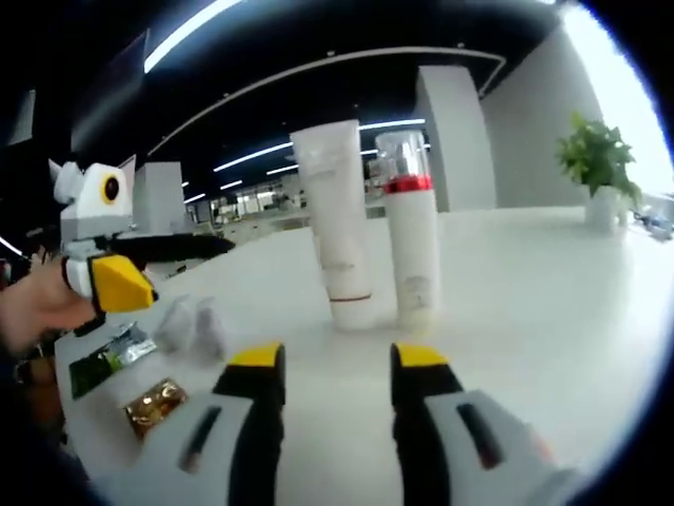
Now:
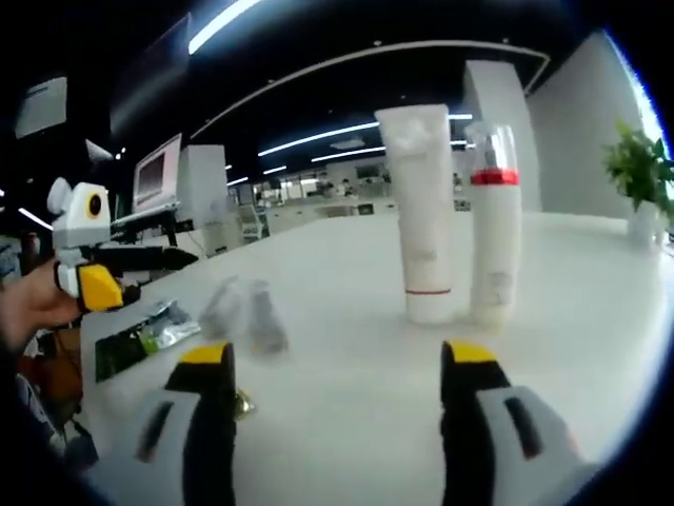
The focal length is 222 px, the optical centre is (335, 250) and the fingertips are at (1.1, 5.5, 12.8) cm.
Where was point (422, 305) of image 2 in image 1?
[346, 312]
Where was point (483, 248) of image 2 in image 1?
[399, 253]
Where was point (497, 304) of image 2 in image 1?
[419, 306]
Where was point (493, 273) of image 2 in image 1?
[410, 277]
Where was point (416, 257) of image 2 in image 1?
[333, 268]
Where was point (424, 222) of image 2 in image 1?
[338, 234]
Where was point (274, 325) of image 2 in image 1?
[215, 340]
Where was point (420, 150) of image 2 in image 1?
[329, 167]
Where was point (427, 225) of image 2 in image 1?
[340, 236]
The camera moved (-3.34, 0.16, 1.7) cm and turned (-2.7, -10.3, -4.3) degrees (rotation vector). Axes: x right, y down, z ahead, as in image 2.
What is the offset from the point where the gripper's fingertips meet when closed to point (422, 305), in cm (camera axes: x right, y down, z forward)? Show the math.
Match in image 1: (346, 312)
Lens distortion: too large to triangulate
Depth ≈ 17.7 cm
Right of the camera ≈ 7.5 cm
Down from the camera ≈ 4.8 cm
From the fingertips = (right, down, depth) − fingertips = (7.5, 4.8, 17.7) − (1.1, 5.5, 12.8) = (6.4, -0.7, 4.9) cm
Between the fingers? no
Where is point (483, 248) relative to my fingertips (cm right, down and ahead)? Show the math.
Match in image 1: (399, 253)
Lens distortion: too large to triangulate
Depth ≈ 13.9 cm
Right of the camera ≈ 11.1 cm
Down from the camera ≈ -0.1 cm
From the fingertips = (right, down, depth) − fingertips = (11.1, -0.1, 13.9) − (1.1, 5.5, 12.8) = (10.0, -5.6, 1.1) cm
Between the fingers? no
